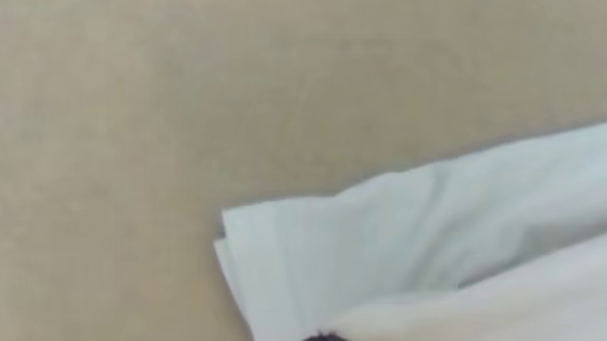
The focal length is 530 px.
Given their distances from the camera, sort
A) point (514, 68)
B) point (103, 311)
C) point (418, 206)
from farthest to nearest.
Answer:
point (514, 68) > point (418, 206) > point (103, 311)

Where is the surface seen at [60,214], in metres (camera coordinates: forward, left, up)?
(0.219, 0.109, -0.018)

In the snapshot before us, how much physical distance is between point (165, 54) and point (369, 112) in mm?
102

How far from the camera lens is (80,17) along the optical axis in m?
0.25

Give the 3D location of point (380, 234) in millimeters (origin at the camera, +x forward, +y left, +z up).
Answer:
(234, -34, -28)

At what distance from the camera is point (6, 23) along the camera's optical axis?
9.51 inches

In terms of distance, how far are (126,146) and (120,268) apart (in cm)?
5.5

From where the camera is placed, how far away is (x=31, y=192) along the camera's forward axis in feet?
0.72

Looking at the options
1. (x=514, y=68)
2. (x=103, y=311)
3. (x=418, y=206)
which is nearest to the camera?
(x=103, y=311)

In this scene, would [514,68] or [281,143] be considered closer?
[281,143]

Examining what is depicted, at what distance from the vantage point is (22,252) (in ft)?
0.70

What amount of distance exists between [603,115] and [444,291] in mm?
145

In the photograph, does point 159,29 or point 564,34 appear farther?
point 564,34

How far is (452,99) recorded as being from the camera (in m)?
0.26

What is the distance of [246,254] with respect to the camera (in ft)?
0.73

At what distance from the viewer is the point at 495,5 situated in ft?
0.91

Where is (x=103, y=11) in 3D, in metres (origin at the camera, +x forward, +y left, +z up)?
(0.249, 0.101, 0.082)

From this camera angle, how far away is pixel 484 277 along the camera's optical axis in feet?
0.76

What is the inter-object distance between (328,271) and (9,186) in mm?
152

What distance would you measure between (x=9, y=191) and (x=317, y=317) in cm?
15.2

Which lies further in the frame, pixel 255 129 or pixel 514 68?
pixel 514 68

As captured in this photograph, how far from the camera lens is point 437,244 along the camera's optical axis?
0.23 m

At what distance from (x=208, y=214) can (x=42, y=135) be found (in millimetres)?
89
